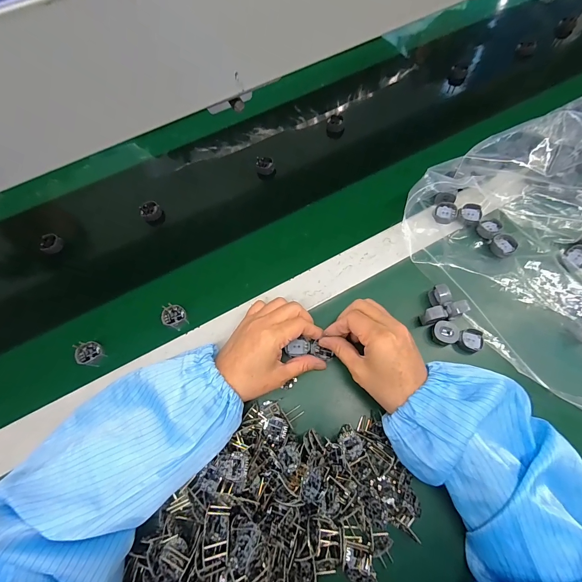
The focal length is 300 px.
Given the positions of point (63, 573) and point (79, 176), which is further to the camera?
point (79, 176)

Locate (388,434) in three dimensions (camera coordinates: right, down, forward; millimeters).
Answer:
(91, 134, 285)

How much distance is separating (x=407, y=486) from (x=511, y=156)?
1.521ft

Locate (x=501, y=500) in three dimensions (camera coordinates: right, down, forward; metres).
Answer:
(0.173, 0.172, 0.249)

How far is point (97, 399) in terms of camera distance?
0.324m

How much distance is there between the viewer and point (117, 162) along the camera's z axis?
0.593 meters

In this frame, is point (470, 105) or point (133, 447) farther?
point (470, 105)

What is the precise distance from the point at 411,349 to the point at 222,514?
0.759 ft

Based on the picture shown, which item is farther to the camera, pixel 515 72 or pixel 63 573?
pixel 515 72

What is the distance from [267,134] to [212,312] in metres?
0.508

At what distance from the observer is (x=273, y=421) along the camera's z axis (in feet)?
1.016

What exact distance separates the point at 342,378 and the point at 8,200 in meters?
0.589

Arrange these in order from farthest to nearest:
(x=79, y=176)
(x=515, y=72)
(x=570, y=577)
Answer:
(x=515, y=72)
(x=79, y=176)
(x=570, y=577)

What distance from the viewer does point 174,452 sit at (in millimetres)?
263

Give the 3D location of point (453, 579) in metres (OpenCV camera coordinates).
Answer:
(0.148, 0.263, 0.278)

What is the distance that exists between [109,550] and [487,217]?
1.791ft

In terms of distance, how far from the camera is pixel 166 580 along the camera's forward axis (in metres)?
0.262

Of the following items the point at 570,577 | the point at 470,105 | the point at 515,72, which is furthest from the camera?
the point at 470,105

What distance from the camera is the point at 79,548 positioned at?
0.244m

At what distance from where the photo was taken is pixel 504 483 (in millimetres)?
253

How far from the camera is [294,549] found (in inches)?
10.70

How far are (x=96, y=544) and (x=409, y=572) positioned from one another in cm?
27.6

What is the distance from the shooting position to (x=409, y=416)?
26.6 centimetres
